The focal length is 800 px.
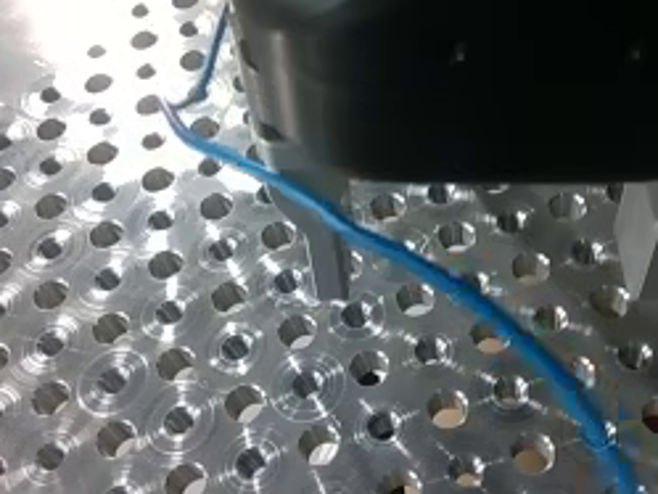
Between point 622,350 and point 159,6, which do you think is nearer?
point 622,350

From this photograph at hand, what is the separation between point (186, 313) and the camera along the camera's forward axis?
197 millimetres

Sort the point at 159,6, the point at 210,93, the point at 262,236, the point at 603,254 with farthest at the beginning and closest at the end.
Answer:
the point at 159,6, the point at 210,93, the point at 262,236, the point at 603,254

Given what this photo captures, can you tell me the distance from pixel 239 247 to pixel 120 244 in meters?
0.031

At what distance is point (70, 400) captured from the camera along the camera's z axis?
0.190m

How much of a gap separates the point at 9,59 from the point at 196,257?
0.341 feet

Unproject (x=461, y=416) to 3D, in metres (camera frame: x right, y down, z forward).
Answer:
(0.028, 0.036, 0.170)

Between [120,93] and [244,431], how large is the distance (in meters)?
0.116

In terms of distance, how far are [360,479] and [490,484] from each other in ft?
0.088

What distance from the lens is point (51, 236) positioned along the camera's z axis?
21.8 centimetres

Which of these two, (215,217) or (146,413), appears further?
(215,217)

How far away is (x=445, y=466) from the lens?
164 millimetres

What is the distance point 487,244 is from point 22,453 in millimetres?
114

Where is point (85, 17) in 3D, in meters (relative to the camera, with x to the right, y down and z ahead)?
(-0.076, -0.072, 0.266)

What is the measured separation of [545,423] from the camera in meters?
0.165

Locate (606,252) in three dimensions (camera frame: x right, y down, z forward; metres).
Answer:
(0.065, 0.001, 0.184)

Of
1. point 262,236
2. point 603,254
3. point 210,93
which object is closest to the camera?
point 603,254

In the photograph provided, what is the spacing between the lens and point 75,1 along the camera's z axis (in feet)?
0.891

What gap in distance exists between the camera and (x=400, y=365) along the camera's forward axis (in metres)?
0.179

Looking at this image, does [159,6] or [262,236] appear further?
[159,6]

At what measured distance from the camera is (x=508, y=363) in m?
0.174

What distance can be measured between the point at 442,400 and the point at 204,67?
127mm

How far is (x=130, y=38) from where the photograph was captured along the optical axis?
25.7cm
